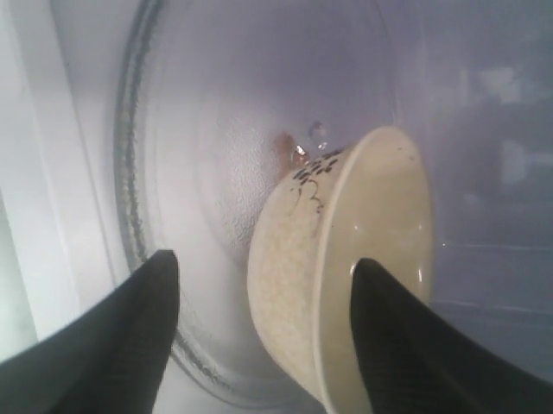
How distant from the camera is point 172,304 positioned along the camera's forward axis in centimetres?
11.5

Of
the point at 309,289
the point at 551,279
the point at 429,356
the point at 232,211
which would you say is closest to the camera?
the point at 429,356

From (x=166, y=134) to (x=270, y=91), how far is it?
0.244 ft

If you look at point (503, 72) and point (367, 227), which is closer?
point (367, 227)

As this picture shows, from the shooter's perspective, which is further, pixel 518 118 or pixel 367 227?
pixel 518 118

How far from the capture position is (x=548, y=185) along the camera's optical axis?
0.31 meters

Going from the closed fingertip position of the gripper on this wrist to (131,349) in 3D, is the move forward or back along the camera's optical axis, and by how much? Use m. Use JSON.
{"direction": "back", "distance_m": 0.034}

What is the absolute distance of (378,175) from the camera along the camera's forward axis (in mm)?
204

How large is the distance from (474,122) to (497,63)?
0.04 meters

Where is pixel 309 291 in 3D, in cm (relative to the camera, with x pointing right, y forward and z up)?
(1.1, 13.6, -3.3)

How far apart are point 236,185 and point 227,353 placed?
2.86 inches

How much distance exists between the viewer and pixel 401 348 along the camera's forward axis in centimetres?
9.4

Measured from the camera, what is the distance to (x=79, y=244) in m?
0.13

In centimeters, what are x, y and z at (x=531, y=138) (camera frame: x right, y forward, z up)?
(18.7, 31.4, 3.6)

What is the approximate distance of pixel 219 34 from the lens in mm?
190

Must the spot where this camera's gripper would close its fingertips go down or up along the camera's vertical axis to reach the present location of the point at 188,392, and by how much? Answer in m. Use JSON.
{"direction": "down", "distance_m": 0.045}

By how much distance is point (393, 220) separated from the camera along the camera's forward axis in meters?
0.22

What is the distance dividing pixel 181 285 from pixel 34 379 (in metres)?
0.10

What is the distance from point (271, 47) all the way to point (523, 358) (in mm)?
241

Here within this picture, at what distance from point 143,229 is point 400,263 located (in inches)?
5.21

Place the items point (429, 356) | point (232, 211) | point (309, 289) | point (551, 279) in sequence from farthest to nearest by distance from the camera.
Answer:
1. point (551, 279)
2. point (232, 211)
3. point (309, 289)
4. point (429, 356)

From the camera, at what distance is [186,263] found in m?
0.17

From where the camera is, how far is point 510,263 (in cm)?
32.7

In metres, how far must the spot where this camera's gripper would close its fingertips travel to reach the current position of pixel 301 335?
0.03

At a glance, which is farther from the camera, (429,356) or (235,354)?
(235,354)

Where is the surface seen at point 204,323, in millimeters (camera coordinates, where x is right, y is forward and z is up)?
(-29, 173, -55)

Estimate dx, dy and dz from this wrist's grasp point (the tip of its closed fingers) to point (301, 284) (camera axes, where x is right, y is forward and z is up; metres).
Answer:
(0.009, 0.019, 0.000)
